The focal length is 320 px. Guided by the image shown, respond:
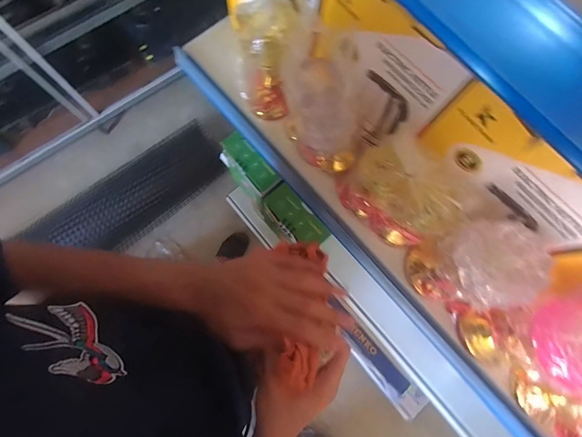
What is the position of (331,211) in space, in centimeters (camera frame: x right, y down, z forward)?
(6.9, -1.3, 56.6)

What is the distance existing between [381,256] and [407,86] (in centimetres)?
26.0

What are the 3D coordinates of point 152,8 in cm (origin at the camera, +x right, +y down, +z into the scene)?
(-61.6, -93.1, 136.4)

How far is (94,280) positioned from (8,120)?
142.6cm

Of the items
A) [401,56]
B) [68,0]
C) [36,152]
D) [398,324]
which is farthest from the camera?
[36,152]

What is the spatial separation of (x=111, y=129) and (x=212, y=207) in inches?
25.38

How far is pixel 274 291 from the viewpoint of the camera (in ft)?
1.152

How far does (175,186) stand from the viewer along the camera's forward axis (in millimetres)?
1392

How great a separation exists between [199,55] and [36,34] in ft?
3.027

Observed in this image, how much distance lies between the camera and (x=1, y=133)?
130.2cm

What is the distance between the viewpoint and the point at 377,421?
140.1 cm

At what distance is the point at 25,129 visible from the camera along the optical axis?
1342 mm

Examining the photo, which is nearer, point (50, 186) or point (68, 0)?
point (68, 0)

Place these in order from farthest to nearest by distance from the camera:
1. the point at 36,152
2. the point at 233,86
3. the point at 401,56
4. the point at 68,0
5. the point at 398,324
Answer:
the point at 36,152, the point at 68,0, the point at 398,324, the point at 233,86, the point at 401,56

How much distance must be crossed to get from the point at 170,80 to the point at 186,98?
10.9 centimetres

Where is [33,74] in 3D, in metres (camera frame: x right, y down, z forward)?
(-0.906, -0.507, 1.074)

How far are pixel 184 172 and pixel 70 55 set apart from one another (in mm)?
706

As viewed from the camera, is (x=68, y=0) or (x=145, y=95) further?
(x=145, y=95)

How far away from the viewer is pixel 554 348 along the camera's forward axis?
33.6cm

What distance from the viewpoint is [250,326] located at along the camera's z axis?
34.4 centimetres

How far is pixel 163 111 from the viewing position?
5.203 feet

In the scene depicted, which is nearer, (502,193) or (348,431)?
(502,193)

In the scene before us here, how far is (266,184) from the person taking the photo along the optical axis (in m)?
0.779
